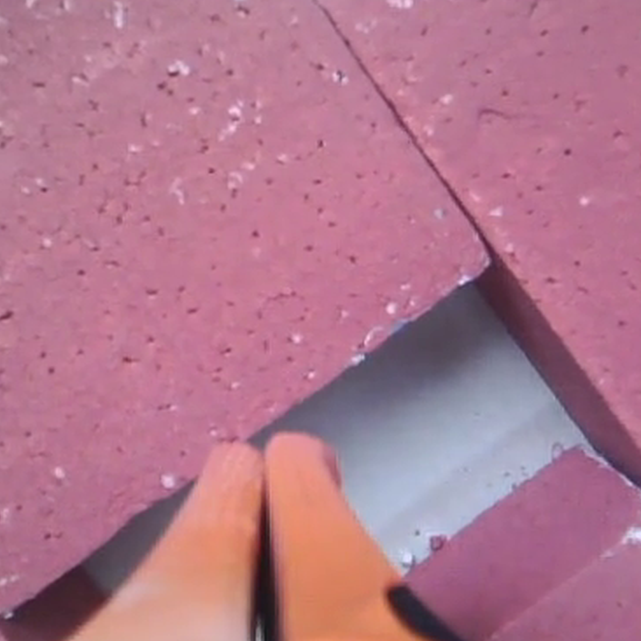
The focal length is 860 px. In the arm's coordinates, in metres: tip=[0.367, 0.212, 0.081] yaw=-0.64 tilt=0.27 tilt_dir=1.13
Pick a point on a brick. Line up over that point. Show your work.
Brick: pixel (74, 198)
Spot straight below the gripper: (279, 421)
Error right in the picture ≈ -0.040 m
Error up in the picture ≈ 0.042 m
Picture right, in the arm's axes = (cos(yaw), sin(yaw)) = (cos(-0.64), sin(-0.64)) = (0.802, -0.597)
Picture up, in the arm's axes = (-sin(yaw), cos(yaw)) = (0.597, 0.802)
Move = error right × picture right + error up × picture up = -0.040 × (0.802, -0.597) + 0.042 × (0.597, 0.802) = (-0.007, 0.058) m
New position = tip + move = (0.367, 0.212) + (-0.007, 0.058) = (0.360, 0.270) m
Length of the move = √((-0.007)² + 0.058²) = 0.058 m
Lined up before the move (within 0.02 m)? 0.058 ≥ 0.02, so no
